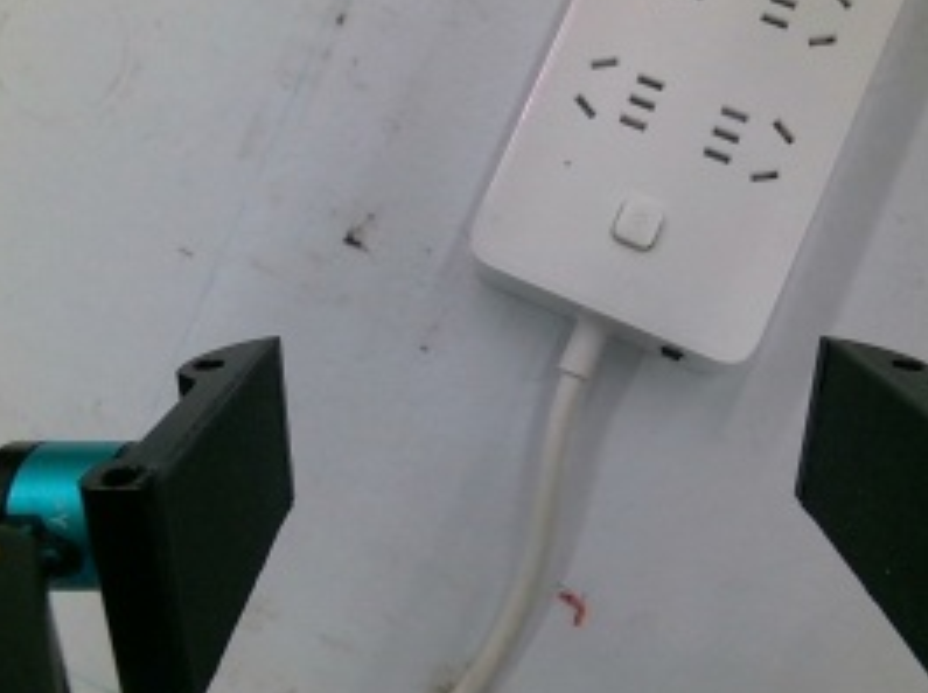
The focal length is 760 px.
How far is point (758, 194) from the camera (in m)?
0.210
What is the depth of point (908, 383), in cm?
9.4
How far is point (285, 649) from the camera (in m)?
0.242
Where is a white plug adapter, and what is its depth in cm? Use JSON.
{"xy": [663, 176], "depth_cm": 21.3}
